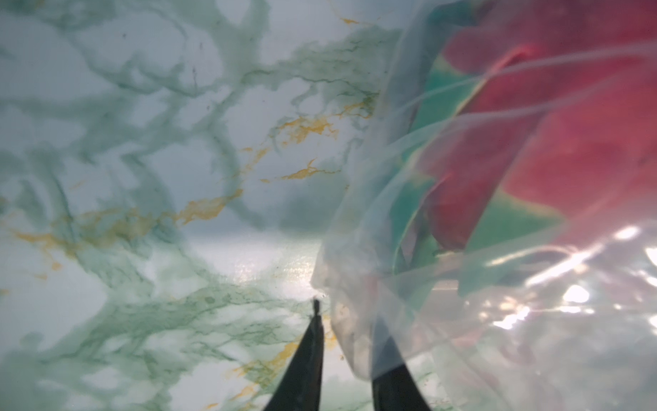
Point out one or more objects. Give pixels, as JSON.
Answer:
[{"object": "bag", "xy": [360, 324]}]

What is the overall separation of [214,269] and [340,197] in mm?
81

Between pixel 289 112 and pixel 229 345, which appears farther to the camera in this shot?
pixel 229 345

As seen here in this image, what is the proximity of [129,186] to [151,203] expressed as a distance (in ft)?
0.040

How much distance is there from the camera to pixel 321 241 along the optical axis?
0.472 feet

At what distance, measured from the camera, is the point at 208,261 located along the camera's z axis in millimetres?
139

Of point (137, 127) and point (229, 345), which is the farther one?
point (229, 345)

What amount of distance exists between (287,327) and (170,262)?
76 millimetres

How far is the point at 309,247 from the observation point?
144 millimetres

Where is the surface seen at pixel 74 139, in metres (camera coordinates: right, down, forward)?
(-0.119, -0.029, 0.118)

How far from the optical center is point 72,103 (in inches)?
4.53

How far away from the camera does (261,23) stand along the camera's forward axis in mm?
115

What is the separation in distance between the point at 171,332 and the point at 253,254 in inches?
2.51

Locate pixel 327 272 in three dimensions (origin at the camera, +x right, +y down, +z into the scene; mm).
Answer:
(0, 38, 148)

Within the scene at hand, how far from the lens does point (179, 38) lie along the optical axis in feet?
0.373

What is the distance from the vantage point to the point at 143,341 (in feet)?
0.479

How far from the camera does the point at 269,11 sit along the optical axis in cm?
11.5
